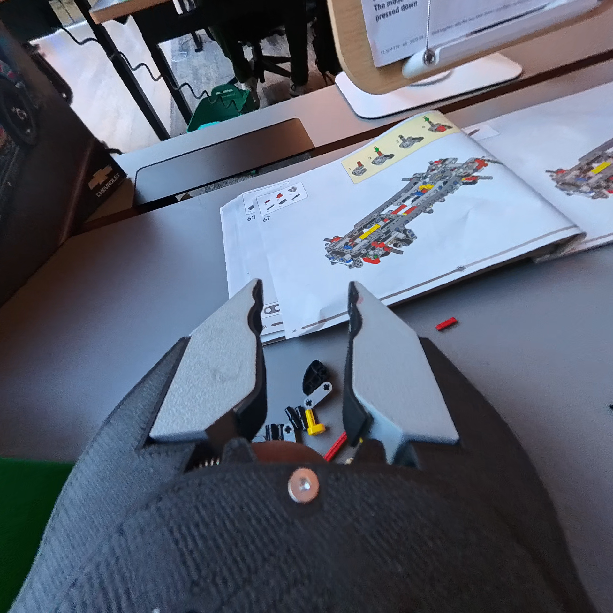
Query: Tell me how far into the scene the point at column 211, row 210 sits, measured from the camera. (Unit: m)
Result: 0.308 m.
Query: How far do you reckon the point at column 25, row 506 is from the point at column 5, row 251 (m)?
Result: 0.287 m.
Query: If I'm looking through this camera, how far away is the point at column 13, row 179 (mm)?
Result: 274 mm.
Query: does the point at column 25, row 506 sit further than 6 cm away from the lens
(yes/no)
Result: Yes.
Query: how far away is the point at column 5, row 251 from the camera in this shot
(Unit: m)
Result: 0.278 m.
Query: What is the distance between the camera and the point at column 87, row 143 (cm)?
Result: 32.5 cm.
